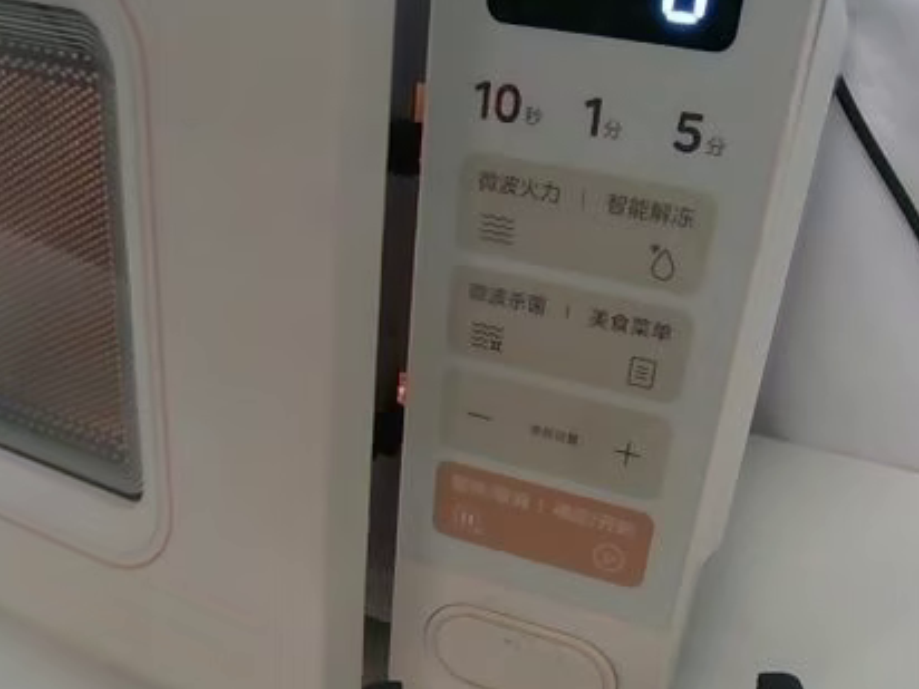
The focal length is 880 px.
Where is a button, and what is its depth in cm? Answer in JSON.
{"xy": [518, 661], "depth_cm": 24.8}
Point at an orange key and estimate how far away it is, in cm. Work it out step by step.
Pixel: (543, 527)
Opposite edges: (435, 494), (648, 553)
Apparent span = √((648 − 435)² + (553 − 494)²) = 221 px
Physical span ≈ 5.8 cm
Distance from the camera = focal length × physical span ÷ apparent span = 880 × 5.8 ÷ 221 = 23.1 cm
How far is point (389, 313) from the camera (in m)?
0.220
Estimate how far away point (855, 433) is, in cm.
50.0
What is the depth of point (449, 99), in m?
0.194
